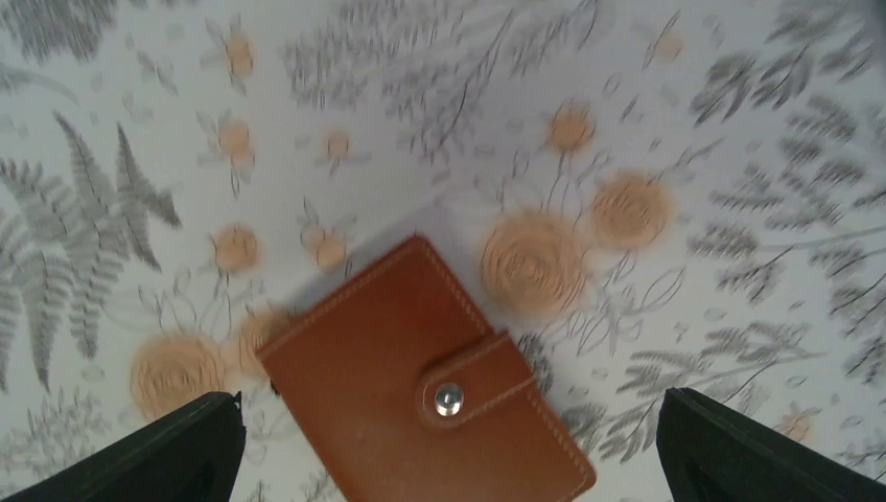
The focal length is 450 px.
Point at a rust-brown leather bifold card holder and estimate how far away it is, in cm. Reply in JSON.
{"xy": [404, 382], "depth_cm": 15.9}
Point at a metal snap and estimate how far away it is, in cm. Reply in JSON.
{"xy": [450, 394], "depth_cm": 15.5}
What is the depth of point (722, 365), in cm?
16.3
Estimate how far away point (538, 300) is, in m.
0.168
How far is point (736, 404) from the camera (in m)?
0.162
